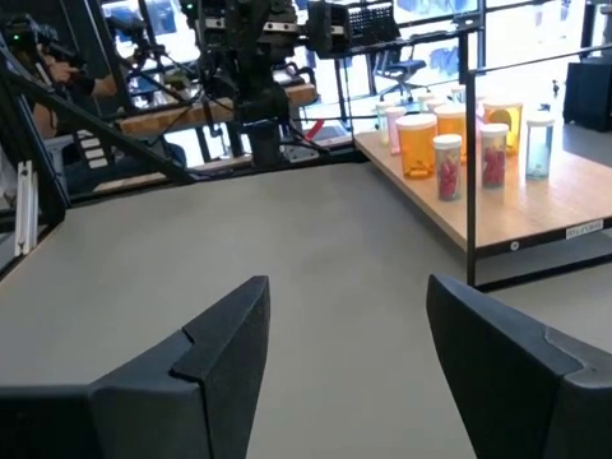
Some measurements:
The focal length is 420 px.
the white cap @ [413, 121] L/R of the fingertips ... right
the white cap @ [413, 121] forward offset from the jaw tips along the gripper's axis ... 395 mm
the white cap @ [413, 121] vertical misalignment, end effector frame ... 4 mm up
